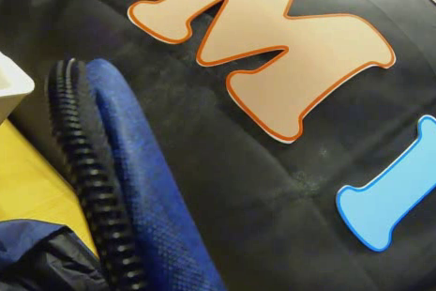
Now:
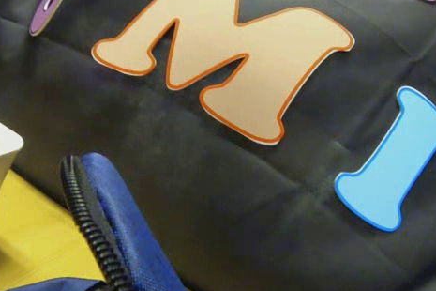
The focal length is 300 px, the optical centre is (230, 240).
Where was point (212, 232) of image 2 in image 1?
[202, 219]
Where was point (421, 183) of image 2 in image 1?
[417, 211]
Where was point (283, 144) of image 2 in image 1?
[297, 144]
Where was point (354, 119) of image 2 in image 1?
[373, 135]
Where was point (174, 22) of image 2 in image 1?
[223, 0]
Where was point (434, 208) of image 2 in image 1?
[422, 238]
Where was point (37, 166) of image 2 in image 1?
[37, 120]
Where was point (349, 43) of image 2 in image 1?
[389, 61]
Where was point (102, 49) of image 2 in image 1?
[140, 9]
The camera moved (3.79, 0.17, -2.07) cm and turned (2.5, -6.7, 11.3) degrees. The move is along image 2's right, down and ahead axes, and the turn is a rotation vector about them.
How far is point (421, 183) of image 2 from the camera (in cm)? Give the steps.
Same point in image 1: (417, 211)
Lens distortion: too large to triangulate
Depth by eye ~ 47.3 cm
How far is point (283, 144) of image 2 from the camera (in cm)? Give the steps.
Same point in image 1: (297, 144)
Lens distortion: too large to triangulate
Depth by eye ~ 45.7 cm
